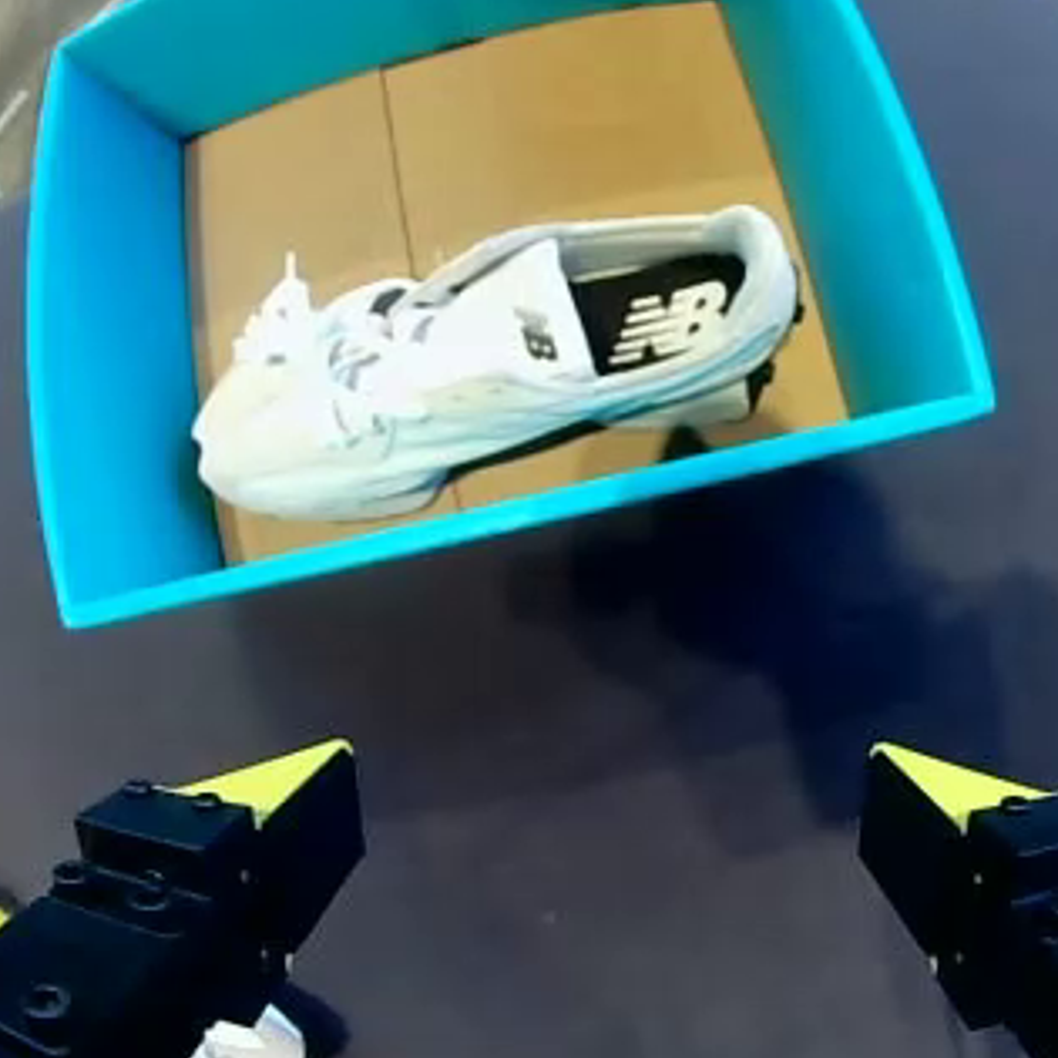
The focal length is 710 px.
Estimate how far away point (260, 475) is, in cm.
29.6
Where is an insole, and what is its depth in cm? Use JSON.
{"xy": [646, 314], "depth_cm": 31.7}
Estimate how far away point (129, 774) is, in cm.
36.2
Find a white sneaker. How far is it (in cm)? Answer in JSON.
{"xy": [555, 330], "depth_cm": 25.2}
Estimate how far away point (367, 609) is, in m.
0.36
